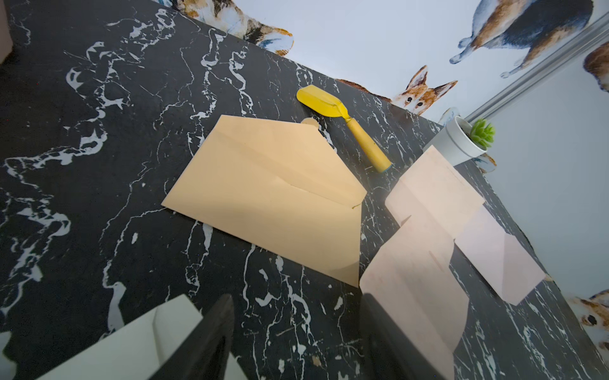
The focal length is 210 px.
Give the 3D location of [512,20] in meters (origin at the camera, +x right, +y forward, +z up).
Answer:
(0.468, 0.463, 0.337)

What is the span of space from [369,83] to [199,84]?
1.370ft

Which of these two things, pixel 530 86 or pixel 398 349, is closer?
pixel 398 349

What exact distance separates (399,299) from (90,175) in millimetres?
337

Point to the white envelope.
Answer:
[132,345]

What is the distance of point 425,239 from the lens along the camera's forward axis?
1.120 feet

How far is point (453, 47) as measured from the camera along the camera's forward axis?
49.3 cm

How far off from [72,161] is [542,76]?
948mm

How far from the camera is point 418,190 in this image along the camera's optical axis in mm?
396

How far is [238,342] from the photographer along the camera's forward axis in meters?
0.168

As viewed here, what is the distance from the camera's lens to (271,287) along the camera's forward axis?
20.0 centimetres

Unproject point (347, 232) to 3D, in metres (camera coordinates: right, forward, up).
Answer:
(0.064, 0.272, -0.057)

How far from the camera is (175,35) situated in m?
0.306

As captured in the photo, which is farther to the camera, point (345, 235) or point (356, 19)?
point (356, 19)

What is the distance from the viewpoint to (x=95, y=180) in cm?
17.6

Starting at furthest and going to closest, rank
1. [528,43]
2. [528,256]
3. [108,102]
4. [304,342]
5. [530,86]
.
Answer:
1. [530,86]
2. [528,43]
3. [528,256]
4. [108,102]
5. [304,342]

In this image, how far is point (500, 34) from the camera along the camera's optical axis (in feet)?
1.583

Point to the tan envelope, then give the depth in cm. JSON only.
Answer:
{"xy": [270, 197], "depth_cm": 24.5}

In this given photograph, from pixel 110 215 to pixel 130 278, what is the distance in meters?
0.051
